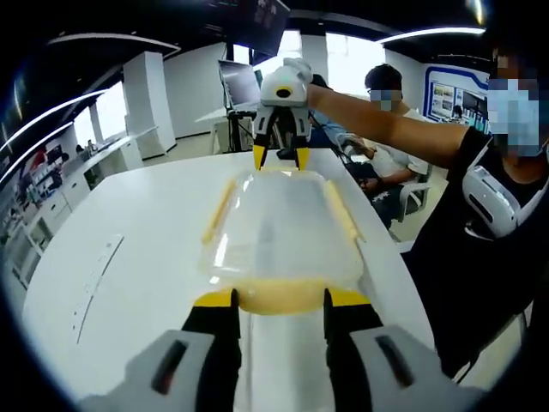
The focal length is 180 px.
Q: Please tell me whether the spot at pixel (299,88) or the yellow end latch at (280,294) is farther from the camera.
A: The spot at pixel (299,88)
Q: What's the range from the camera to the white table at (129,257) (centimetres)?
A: 26.2 cm
